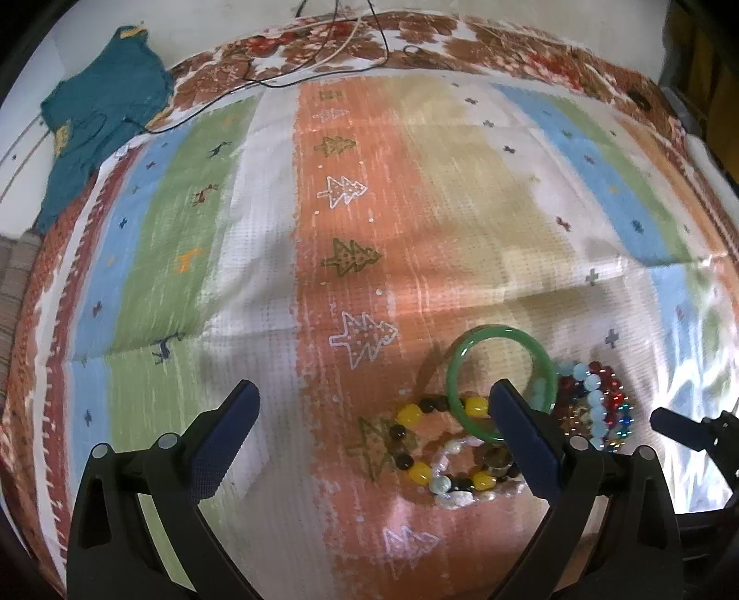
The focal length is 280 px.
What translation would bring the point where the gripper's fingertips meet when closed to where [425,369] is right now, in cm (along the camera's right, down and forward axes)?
(3.1, 0.5, 3.7)

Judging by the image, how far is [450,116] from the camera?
0.283m

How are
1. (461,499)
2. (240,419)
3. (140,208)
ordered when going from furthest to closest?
(140,208)
(461,499)
(240,419)

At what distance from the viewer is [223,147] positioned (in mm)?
268

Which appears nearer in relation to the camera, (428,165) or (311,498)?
(311,498)

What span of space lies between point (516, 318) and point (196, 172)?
1.154ft

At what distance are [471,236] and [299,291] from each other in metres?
0.134

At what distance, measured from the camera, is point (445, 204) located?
22.1cm

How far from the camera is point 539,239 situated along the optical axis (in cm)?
20.3

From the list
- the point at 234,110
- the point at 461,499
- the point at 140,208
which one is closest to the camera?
the point at 461,499

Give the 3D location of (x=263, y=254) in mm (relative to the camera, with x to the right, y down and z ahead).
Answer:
(-85, -38, 203)

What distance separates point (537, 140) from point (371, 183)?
237 mm

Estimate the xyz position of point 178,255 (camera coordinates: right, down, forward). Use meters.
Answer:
(-0.174, -0.043, 0.205)

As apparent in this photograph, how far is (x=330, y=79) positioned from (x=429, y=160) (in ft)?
0.850

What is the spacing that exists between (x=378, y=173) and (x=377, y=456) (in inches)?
8.81

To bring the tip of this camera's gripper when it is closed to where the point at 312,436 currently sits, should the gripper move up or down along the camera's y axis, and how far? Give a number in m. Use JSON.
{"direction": "down", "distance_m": 0.041}

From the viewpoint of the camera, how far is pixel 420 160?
24.5 cm

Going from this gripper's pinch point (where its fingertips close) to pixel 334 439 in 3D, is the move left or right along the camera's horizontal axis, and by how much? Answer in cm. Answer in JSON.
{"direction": "left", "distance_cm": 2.3}

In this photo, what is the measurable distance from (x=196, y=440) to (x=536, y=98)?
23.32 inches

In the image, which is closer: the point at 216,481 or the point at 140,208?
the point at 216,481

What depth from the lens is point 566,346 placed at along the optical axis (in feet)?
0.550

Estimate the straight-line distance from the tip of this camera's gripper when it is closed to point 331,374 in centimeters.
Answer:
4.4

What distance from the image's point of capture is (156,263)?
0.667 feet

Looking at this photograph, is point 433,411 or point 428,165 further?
point 428,165

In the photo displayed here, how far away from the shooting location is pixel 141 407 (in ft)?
0.489

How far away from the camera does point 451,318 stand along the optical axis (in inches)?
7.08

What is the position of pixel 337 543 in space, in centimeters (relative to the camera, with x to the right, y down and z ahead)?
(-2.1, 13.5, 11.7)
